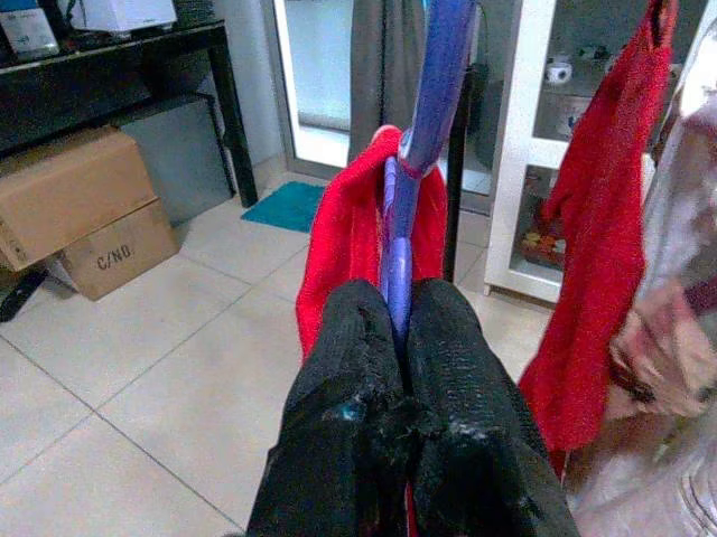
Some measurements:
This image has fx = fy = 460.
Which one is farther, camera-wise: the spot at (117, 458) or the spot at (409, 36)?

The spot at (409, 36)

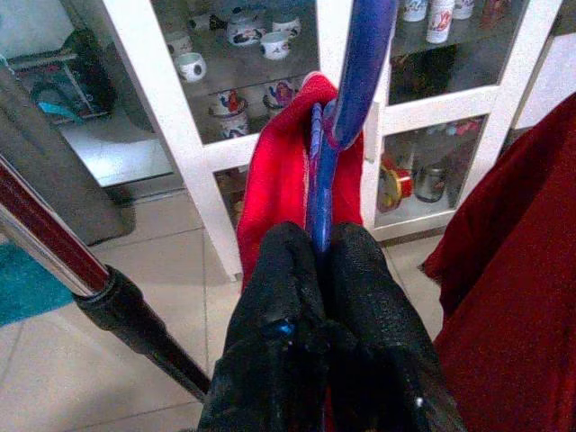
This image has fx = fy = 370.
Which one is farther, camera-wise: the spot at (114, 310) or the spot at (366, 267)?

The spot at (114, 310)

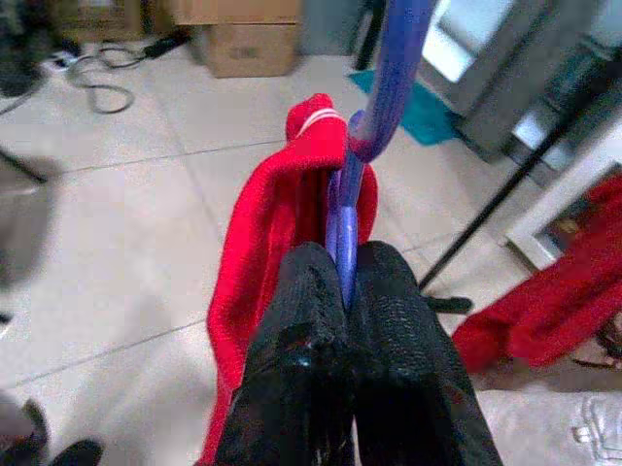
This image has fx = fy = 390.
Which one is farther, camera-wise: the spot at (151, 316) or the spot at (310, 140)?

The spot at (151, 316)

